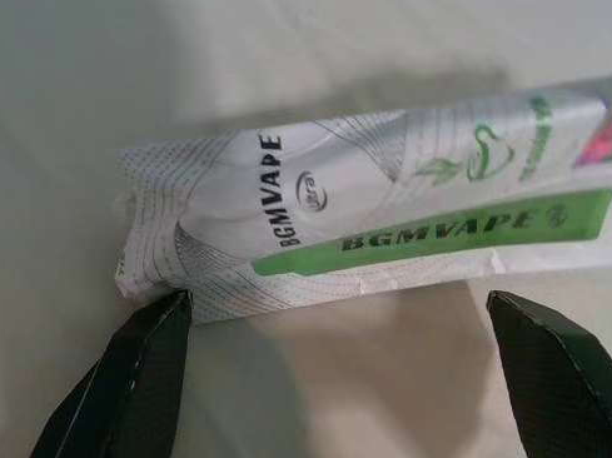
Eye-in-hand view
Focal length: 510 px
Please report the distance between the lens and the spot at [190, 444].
Roughly 98 mm from the viewpoint.
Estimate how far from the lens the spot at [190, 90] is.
Roughly 134 mm from the viewpoint.
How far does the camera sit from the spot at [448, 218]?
The spot at [448, 218] sits about 103 mm away.
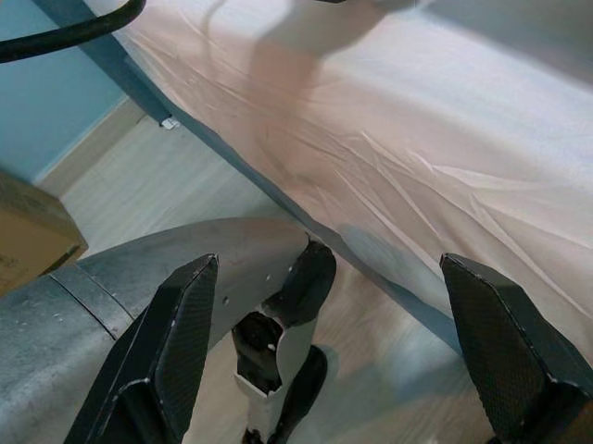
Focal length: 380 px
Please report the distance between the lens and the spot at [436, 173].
Roughly 202 mm from the viewpoint.
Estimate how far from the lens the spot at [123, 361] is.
Roughly 70 mm from the viewpoint.
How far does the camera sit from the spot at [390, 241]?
The spot at [390, 241] sits about 313 mm away.
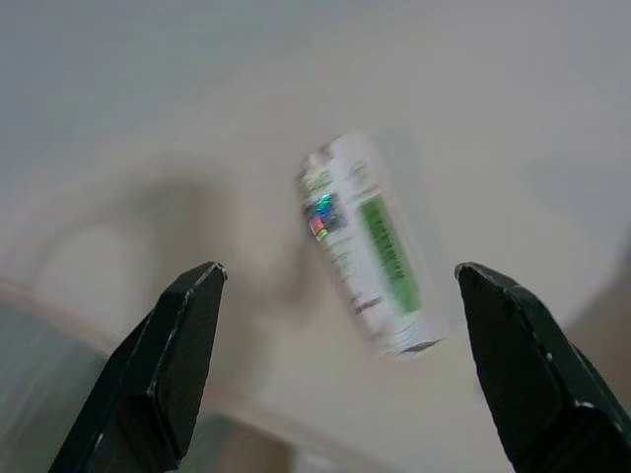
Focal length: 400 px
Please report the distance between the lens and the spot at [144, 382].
Roughly 65 mm from the viewpoint.
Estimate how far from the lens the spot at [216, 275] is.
Roughly 105 mm from the viewpoint.
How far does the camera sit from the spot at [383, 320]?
The spot at [383, 320] sits about 224 mm away.
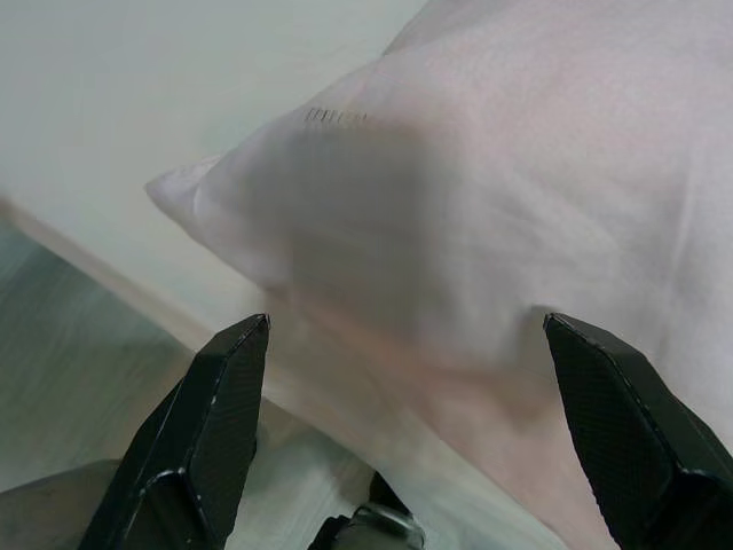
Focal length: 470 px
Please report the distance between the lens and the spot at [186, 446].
Roughly 70 mm from the viewpoint.
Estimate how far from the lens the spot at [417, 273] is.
Roughly 125 mm from the viewpoint.
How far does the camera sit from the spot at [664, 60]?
The spot at [664, 60] sits about 102 mm away.
